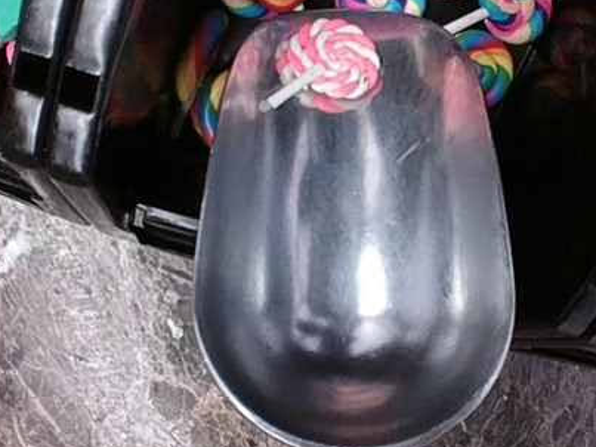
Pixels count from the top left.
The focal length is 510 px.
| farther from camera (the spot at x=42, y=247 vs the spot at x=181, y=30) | the spot at x=42, y=247 |
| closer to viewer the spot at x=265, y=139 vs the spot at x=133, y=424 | the spot at x=265, y=139 |
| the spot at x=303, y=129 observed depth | 10.2 centimetres |
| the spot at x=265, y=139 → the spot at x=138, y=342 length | 10.5 centimetres |
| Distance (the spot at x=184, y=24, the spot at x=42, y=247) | 9.6 centimetres |
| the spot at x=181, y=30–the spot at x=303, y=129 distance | 4.2 centimetres |
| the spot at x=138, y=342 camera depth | 17.2 centimetres |
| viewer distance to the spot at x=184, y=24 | 11.4 centimetres |
